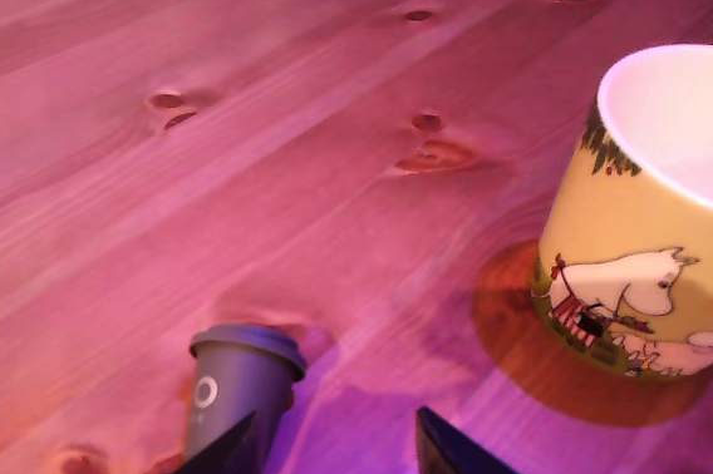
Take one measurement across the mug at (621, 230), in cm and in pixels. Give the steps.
Physical size ≈ 10.0 cm
Edge pixels: (621, 60), (621, 374)
Apparent size = 374 - 60 = 314 px
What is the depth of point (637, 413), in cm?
19.0
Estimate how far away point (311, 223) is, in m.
0.239
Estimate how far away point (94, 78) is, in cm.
29.8
